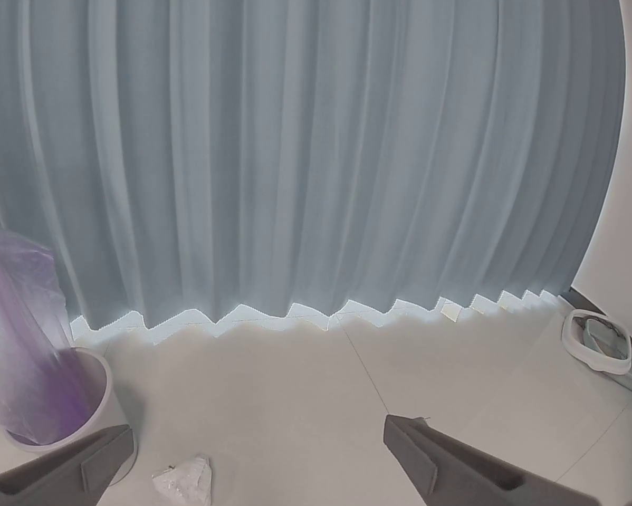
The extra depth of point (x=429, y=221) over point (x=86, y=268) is 11.2 inches.
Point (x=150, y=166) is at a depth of 23.8 inches.
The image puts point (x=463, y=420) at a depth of 24.4 inches.
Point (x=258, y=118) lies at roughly 25.7 inches from the camera.
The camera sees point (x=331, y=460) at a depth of 19.4 inches.
